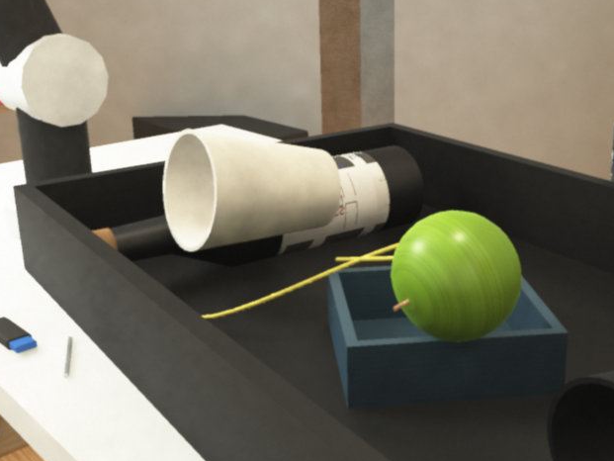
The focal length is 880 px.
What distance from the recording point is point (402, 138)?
909 millimetres

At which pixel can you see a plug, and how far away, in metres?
(10, 334), 0.622 metres

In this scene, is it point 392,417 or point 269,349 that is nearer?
point 392,417

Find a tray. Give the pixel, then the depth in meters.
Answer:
(434, 357), 0.515 meters

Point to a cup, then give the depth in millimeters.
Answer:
(245, 189), 624 millimeters

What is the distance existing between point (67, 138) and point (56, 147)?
0.042ft

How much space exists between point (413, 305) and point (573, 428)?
0.354 feet

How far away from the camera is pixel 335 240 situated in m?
0.78

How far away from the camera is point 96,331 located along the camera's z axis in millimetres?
614

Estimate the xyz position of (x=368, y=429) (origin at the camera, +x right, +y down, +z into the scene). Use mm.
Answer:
(35, 113, 499)

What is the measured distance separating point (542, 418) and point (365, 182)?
1.044ft

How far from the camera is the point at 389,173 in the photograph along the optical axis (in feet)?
2.57

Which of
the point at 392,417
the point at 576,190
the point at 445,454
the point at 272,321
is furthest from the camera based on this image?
the point at 576,190

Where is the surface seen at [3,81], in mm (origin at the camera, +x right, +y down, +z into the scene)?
(-275, -135, 805)

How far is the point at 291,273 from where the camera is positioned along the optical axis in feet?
2.40

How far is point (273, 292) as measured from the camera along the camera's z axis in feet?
2.28

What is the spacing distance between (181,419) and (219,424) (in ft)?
0.18

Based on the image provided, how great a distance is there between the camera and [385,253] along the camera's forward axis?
76.8 centimetres

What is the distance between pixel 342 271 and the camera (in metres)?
0.62

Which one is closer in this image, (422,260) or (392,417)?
(422,260)
